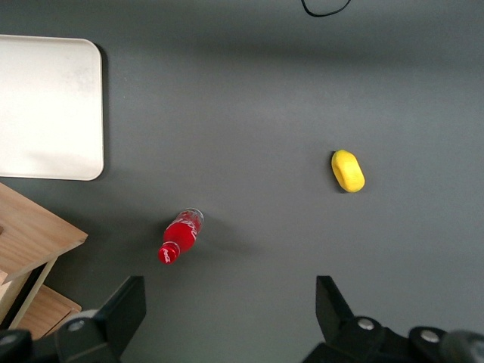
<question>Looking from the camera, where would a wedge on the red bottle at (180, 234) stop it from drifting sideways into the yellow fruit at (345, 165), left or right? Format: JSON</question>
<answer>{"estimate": "right"}</answer>
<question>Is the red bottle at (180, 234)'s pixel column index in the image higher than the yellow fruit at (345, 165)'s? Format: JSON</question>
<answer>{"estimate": "no"}</answer>
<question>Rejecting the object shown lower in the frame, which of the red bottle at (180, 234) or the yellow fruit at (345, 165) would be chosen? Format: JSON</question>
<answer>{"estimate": "the yellow fruit"}</answer>
